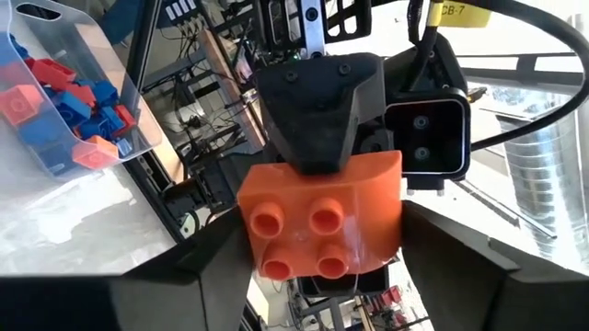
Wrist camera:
The distance from the gripper fingertips to the block at x=321, y=223 is what? I need it in centimeters. Return JSON. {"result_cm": 2.2}
